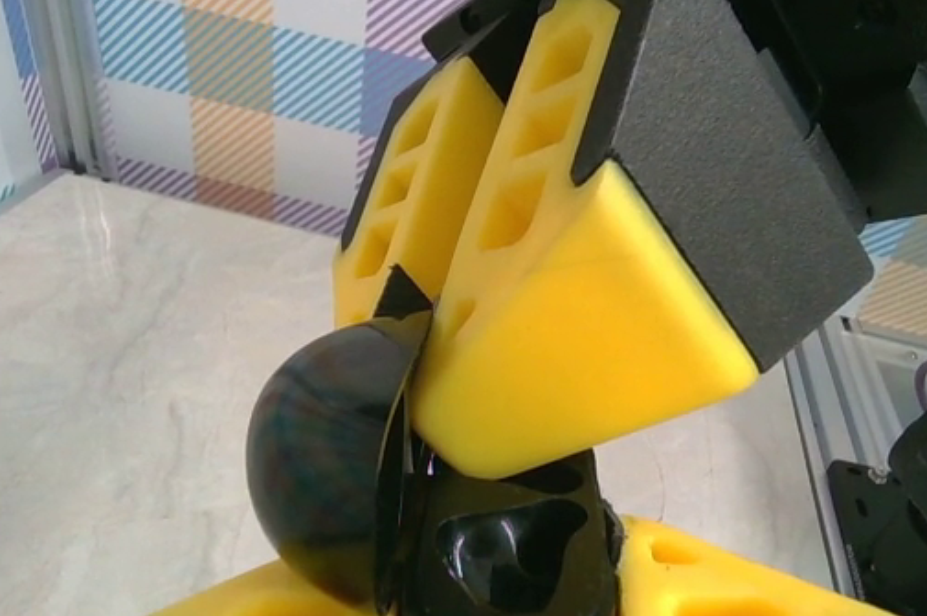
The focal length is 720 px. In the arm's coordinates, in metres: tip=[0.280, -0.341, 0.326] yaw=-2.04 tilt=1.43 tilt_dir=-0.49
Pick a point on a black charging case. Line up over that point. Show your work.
Black charging case: at (500, 561)
Going straight down, the gripper lands at: (511, 560)
Gap right in the image ≈ -0.004 m
Gap up in the image ≈ -0.013 m
Image right, in the arm's axes = (cos(yaw), sin(yaw)) = (cos(-2.04), sin(-2.04)) = (-0.452, -0.892)
Image up, in the arm's axes = (-sin(yaw), cos(yaw)) = (0.892, -0.452)
Move = gap right × image right + gap up × image up = -0.004 × (-0.452, -0.892) + (-0.013) × (0.892, -0.452) = (-0.010, 0.009) m
Goal = tip + move = (0.280, -0.341) + (-0.010, 0.009) = (0.270, -0.332) m
Distance to move = √((-0.010)² + 0.009²) = 0.013 m
Already lined up (within 0.02 m)? 0.013 < 0.02, so yes
